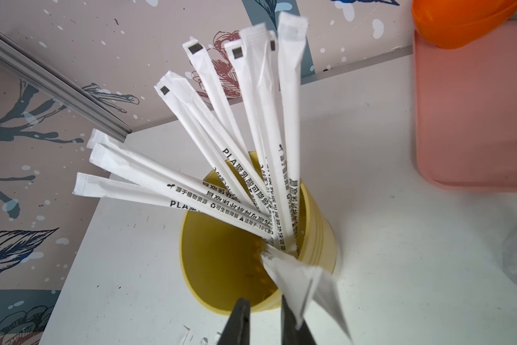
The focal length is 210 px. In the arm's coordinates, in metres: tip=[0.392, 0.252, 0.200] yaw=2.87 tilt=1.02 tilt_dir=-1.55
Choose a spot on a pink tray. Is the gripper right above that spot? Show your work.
Pink tray: at (480, 138)
Going straight down, the gripper lands at: (334, 309)
Gap right in the picture ≈ 0.189 m
Gap up in the picture ≈ 0.162 m
Picture right, in the arm's axes = (cos(yaw), sin(yaw)) = (cos(2.87), sin(2.87)) = (-0.963, 0.268)
Picture up, in the arm's axes = (-sin(yaw), cos(yaw)) = (-0.268, -0.963)
Move = gap right · picture right + gap up · picture up = 0.189 · (-0.963, 0.268) + 0.162 · (-0.268, -0.963) = (-0.225, -0.105) m
New position = tip + move = (0.392, 0.252) + (-0.225, -0.105) = (0.167, 0.147) m
Distance to move = √((-0.225)² + (-0.105)²) = 0.248 m
Lined up (within 0.02 m)? 0.248 ≥ 0.02, so no
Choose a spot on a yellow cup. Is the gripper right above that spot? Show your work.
Yellow cup: at (222, 269)
Going straight down, the gripper lands at: (334, 309)
Gap right in the picture ≈ -0.078 m
Gap up in the picture ≈ 0.029 m
Picture right, in the arm's axes = (cos(yaw), sin(yaw)) = (cos(2.87), sin(2.87)) = (-0.963, 0.268)
Picture up, in the arm's axes = (-sin(yaw), cos(yaw)) = (-0.268, -0.963)
Move = gap right · picture right + gap up · picture up = -0.078 · (-0.963, 0.268) + 0.029 · (-0.268, -0.963) = (0.067, -0.049) m
New position = tip + move = (0.392, 0.252) + (0.067, -0.049) = (0.459, 0.203) m
Distance to move = √(0.067² + (-0.049)²) = 0.083 m
Lined up (within 0.02 m)? 0.083 ≥ 0.02, so no
